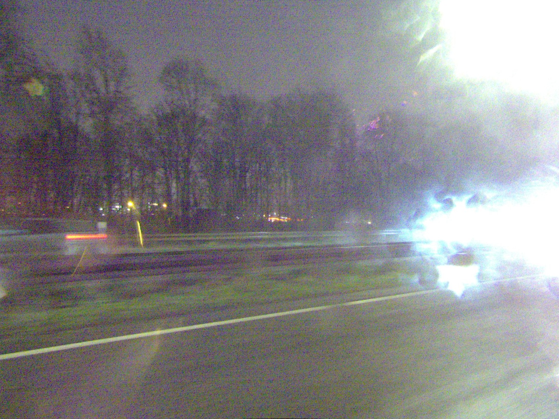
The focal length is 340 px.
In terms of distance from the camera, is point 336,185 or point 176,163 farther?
point 336,185

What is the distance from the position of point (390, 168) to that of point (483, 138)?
48.3 feet

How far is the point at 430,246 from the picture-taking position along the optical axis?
29.5 ft

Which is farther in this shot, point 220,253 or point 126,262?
point 220,253

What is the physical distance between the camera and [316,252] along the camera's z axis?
283 inches

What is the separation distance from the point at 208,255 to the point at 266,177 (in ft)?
60.1

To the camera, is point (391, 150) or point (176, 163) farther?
point (391, 150)

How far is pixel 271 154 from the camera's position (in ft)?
77.6

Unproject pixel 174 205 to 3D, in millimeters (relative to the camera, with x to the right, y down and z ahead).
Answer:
(-6342, -230, 20843)

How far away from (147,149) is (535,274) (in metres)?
26.1

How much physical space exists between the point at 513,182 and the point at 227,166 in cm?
1766

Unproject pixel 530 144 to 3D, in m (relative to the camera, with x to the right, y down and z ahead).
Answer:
(9.01, -2.24, 12.22)

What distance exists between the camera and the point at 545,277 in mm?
7882

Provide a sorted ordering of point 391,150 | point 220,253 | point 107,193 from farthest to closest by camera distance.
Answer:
point 391,150, point 107,193, point 220,253

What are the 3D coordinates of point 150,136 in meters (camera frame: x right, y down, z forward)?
(-11.23, -6.14, 30.20)

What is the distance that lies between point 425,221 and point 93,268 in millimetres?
28716

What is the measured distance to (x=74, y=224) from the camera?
11.0 metres

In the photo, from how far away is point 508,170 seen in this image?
12565 mm

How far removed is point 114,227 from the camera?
36.8 ft

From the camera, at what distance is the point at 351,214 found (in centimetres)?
2532

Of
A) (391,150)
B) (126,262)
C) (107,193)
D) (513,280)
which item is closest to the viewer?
(126,262)

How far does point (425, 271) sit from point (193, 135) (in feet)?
118

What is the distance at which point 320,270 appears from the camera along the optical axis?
288 inches
